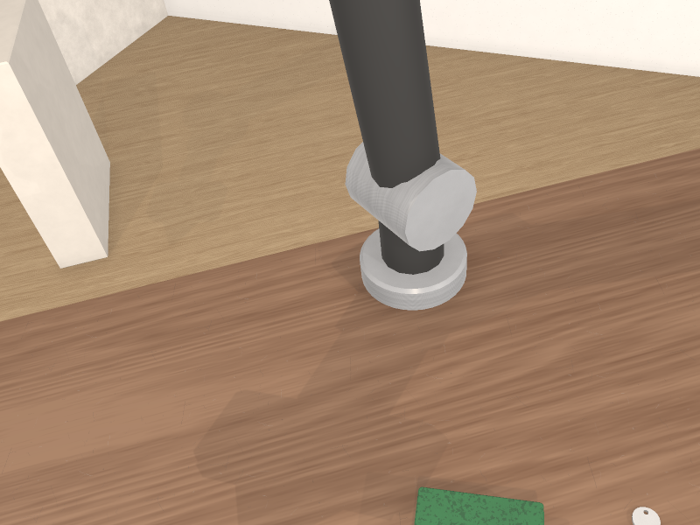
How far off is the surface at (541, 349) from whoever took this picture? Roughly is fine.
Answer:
68 centimetres.
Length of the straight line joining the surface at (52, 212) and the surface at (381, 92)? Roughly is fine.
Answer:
167 centimetres.
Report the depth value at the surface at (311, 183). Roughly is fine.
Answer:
228 centimetres.
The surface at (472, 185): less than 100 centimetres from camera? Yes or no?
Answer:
Yes.
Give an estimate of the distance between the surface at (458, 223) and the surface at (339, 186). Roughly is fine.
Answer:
159 centimetres.
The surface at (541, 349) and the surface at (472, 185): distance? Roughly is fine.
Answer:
19 centimetres.
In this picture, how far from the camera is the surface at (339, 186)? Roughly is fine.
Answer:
225 centimetres.
